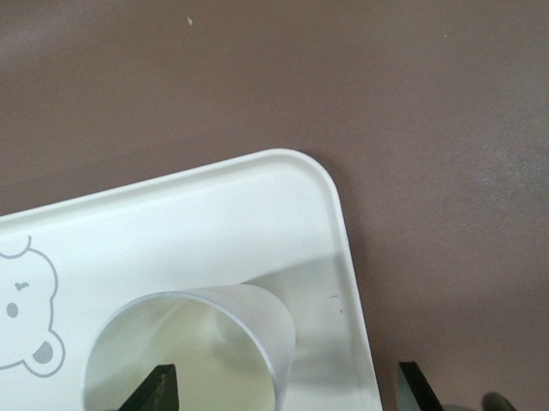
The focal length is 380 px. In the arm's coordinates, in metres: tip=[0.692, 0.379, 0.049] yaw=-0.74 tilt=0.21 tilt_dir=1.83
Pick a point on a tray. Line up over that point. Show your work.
Tray: pixel (256, 219)
Going straight down, the gripper lands at: (287, 368)
Offset right in the image ≈ -0.027 m
Offset up in the image ≈ 0.068 m
Image right, in the arm's axes = (cos(yaw), sin(yaw)) = (cos(-0.74), sin(-0.74)) = (0.738, -0.674)
Image up, in the arm's axes = (-sin(yaw), cos(yaw)) = (0.674, 0.738)
Move = offset right * image right + offset up * image up = -0.027 * (0.738, -0.674) + 0.068 * (0.674, 0.738) = (0.026, 0.068) m
New position = tip + move = (0.692, 0.379) + (0.026, 0.068) = (0.718, 0.447) m
Length of the move = sqrt(0.026^2 + 0.068^2) = 0.073 m
Already lined up (within 0.02 m)? 0.073 >= 0.02, so no
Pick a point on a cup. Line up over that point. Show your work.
Cup: pixel (226, 337)
Going straight down, the gripper lands at: (287, 368)
Offset right in the image ≈ -0.045 m
Offset up in the image ≈ 0.001 m
Image right, in the arm's axes = (cos(yaw), sin(yaw)) = (cos(-0.74), sin(-0.74)) = (0.738, -0.674)
Image up, in the arm's axes = (-sin(yaw), cos(yaw)) = (0.674, 0.738)
Move = offset right * image right + offset up * image up = -0.045 * (0.738, -0.674) + 0.001 * (0.674, 0.738) = (-0.033, 0.031) m
New position = tip + move = (0.692, 0.379) + (-0.033, 0.031) = (0.659, 0.410) m
Length of the move = sqrt((-0.033)^2 + 0.031^2) = 0.045 m
Already lined up (within 0.02 m)? 0.045 >= 0.02, so no
